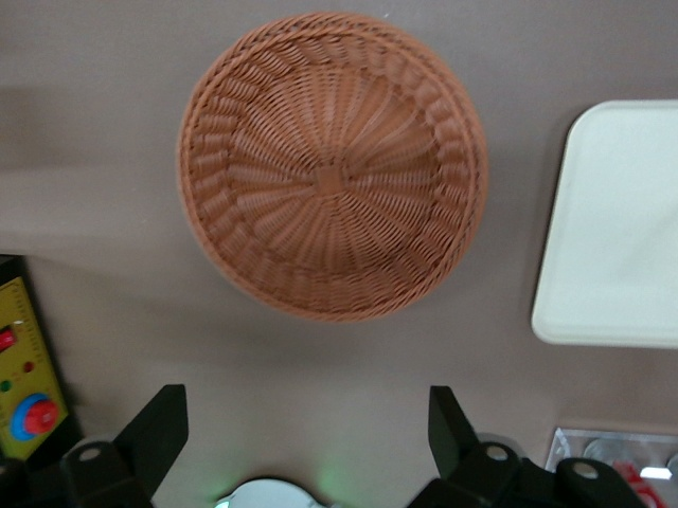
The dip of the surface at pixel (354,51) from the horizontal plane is 63°.
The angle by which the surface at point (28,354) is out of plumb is 1°.
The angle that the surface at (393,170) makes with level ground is 2°.
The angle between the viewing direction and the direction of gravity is 24°.
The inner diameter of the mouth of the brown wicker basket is 27.2 cm.
